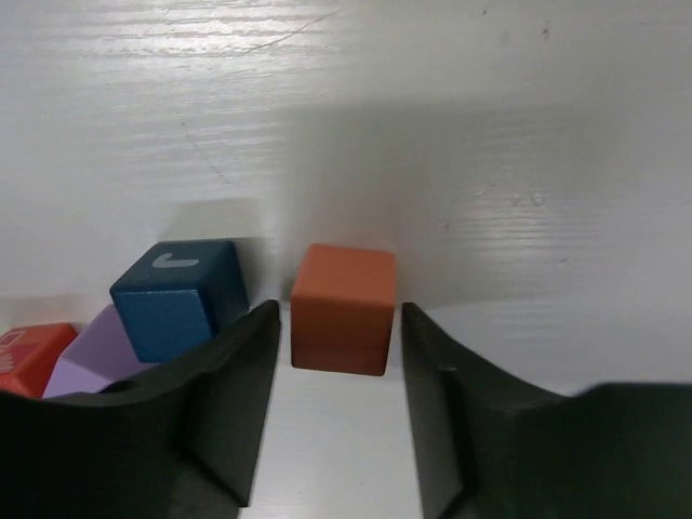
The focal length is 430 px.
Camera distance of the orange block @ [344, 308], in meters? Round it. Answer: About 0.12 m
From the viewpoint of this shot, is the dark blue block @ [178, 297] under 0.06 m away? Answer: No
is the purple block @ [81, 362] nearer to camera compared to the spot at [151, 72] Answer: No
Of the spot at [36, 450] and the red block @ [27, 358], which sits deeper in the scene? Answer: The red block @ [27, 358]
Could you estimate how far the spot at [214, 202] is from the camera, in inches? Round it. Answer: About 5 in
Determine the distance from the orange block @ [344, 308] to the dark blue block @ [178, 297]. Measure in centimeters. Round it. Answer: About 5 cm
